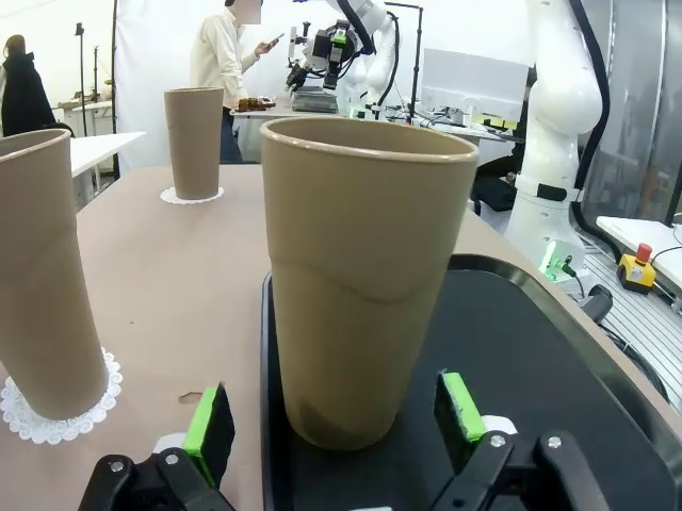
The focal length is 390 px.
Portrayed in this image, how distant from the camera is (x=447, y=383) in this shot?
0.12 meters

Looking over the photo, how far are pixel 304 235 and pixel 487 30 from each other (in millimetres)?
3558

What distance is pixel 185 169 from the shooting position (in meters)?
0.49

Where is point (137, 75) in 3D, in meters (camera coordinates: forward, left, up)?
(2.133, 1.330, 1.227)

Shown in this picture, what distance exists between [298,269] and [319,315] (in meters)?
0.02

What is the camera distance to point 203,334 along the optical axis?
0.27 meters

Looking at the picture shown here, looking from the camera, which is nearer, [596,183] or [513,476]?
[513,476]

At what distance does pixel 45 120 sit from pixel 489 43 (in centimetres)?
408.1

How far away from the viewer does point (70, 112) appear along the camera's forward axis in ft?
9.40

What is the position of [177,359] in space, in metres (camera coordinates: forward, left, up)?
(0.247, 0.111, -0.069)

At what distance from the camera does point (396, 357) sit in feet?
0.51

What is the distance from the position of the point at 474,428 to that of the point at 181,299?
0.893 ft

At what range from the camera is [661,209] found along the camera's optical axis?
7.116ft

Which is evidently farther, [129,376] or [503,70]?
[503,70]

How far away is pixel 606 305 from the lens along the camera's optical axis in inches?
21.31

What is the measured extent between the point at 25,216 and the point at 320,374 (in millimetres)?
148

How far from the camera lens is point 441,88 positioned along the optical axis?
6.646ft

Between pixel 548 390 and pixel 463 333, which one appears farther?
pixel 463 333

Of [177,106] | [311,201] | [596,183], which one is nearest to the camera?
[311,201]

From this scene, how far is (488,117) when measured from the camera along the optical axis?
2.03 m

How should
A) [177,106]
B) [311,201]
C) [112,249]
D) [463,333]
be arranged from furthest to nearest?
[177,106] → [112,249] → [463,333] → [311,201]

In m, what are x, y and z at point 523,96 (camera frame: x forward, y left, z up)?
(1.867, -1.039, 0.914)

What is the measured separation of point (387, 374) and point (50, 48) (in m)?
4.96
